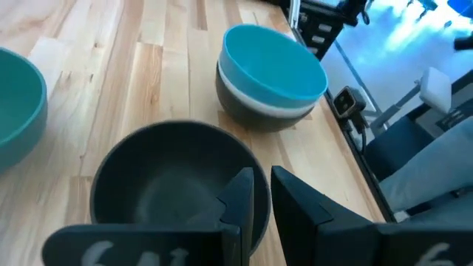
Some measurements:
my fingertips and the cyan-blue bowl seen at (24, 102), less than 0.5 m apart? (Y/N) Y
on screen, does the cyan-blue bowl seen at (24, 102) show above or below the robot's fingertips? above
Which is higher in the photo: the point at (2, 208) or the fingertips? the fingertips
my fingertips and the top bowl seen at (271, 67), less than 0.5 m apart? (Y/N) Y
